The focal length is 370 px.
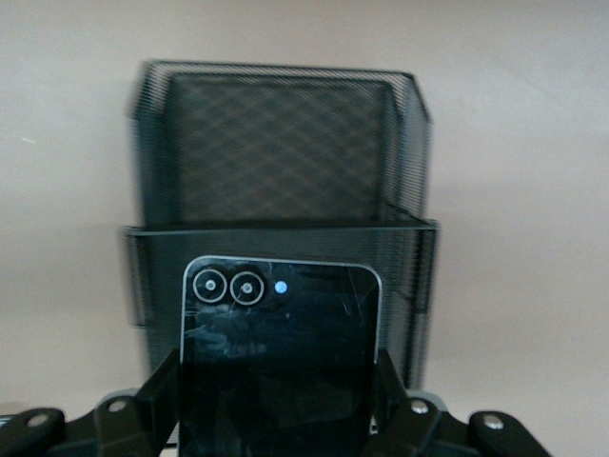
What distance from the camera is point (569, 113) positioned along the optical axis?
45.3cm

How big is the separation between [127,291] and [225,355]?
35.2 cm

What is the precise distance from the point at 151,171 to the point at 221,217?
0.12 meters

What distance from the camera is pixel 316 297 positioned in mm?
139

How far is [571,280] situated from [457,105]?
0.30m

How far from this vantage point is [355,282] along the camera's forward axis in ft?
0.46

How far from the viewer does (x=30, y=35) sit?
0.36 m

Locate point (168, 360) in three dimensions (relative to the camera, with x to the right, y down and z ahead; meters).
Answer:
(-0.052, 0.050, 0.139)

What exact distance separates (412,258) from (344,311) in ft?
0.71

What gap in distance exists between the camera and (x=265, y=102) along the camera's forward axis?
0.40 meters

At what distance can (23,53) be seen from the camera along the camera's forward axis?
0.37 meters

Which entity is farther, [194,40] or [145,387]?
[194,40]

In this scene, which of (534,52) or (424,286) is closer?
(424,286)

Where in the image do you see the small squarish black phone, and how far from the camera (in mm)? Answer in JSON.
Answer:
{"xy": [278, 351], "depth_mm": 140}

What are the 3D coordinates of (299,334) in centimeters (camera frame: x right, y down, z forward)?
(-0.3, 4.0, 14.0)

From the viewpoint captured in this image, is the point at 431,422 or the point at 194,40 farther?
the point at 194,40

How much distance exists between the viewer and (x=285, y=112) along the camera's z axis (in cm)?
41.0

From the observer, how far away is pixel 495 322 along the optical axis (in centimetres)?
51.5
